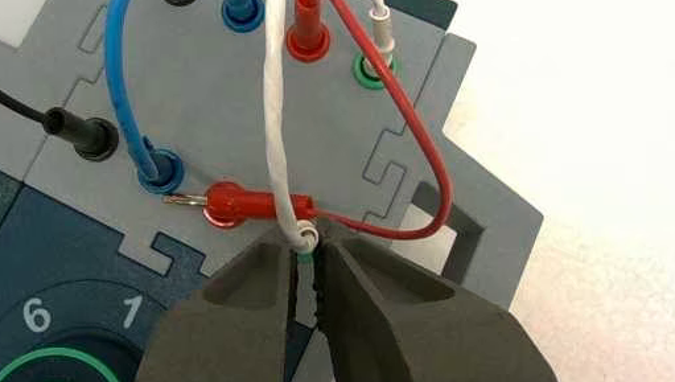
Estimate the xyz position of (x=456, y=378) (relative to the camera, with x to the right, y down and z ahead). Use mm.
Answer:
(15, 24, 75)

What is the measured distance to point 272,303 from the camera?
91mm

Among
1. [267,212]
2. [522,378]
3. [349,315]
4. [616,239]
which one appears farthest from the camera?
[616,239]

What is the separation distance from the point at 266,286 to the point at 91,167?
98 mm

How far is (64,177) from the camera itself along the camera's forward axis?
166 millimetres

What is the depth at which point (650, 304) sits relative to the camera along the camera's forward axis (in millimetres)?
264

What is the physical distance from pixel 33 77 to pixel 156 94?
4.2 centimetres

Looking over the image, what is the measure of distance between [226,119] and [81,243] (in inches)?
2.29

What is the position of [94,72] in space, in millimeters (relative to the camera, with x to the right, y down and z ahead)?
(-78, -38, 170)

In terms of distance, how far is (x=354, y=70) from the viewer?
175mm

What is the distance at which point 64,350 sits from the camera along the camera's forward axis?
14.1 centimetres

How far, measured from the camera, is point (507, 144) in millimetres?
269

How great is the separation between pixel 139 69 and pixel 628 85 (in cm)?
22.4

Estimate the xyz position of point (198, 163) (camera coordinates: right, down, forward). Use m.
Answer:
(-0.043, -0.009, 0.169)

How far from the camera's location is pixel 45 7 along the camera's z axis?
172 millimetres

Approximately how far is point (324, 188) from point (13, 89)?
0.10m

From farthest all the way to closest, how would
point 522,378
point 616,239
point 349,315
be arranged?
point 616,239
point 349,315
point 522,378

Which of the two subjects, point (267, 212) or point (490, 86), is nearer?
point (267, 212)

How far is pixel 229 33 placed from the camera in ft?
0.57

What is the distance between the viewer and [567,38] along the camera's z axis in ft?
0.91

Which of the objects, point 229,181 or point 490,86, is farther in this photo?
point 490,86

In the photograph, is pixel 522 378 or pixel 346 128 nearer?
pixel 522 378

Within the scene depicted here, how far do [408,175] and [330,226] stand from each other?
47mm
